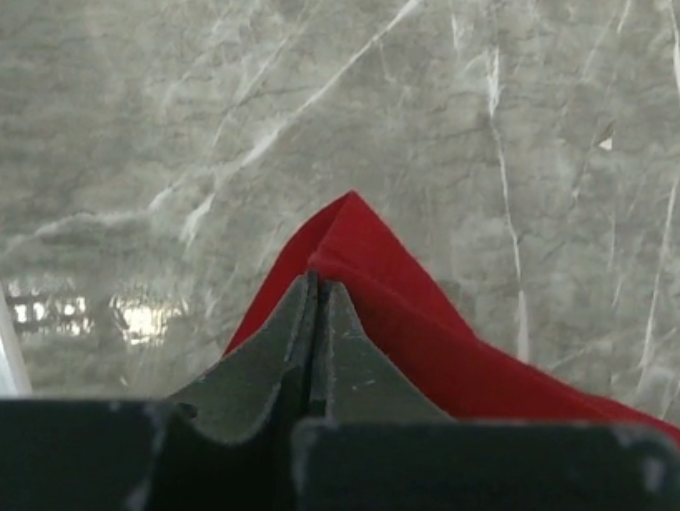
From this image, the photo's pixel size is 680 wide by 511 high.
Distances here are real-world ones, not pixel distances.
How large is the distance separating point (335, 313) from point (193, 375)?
0.473 ft

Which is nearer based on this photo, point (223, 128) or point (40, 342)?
point (40, 342)

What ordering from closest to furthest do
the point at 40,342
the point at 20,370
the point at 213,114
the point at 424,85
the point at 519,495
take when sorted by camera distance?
the point at 519,495, the point at 20,370, the point at 40,342, the point at 213,114, the point at 424,85

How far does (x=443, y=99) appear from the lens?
11.10 inches

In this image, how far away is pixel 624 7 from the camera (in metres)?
0.31

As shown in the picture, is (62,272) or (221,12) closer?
(62,272)

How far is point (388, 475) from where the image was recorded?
0.106 ft

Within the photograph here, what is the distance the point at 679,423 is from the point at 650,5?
0.650 ft

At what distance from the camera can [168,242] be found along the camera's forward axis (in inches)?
9.92

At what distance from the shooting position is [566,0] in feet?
0.99

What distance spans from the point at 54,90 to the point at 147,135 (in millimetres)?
39

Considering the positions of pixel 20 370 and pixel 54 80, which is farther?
pixel 54 80

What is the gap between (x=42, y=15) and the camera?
9.90 inches

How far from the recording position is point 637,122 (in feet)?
0.99

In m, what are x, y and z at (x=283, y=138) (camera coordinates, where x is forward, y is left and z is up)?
(0.266, 0.023, 0.048)

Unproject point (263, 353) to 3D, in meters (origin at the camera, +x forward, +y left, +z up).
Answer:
(0.099, 0.011, -0.015)

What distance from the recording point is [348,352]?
10.0 cm

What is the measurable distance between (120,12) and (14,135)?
2.54 inches

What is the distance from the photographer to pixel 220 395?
0.272ft

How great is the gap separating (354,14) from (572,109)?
0.11m

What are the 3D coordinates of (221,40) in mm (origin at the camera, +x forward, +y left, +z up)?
(265, 49, 89)

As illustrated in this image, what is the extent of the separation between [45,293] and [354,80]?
0.488ft

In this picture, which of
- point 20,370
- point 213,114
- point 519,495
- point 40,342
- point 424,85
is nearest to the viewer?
point 519,495
